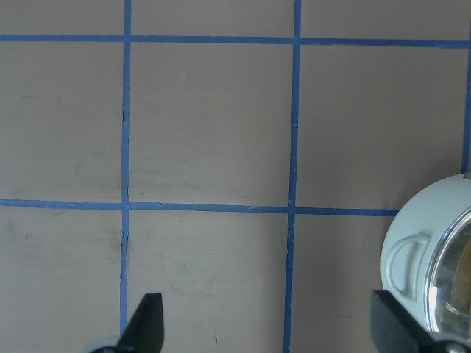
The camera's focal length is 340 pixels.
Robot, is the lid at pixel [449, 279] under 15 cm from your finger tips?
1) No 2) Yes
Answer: 1
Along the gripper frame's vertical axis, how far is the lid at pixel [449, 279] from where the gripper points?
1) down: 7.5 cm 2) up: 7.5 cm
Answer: 1
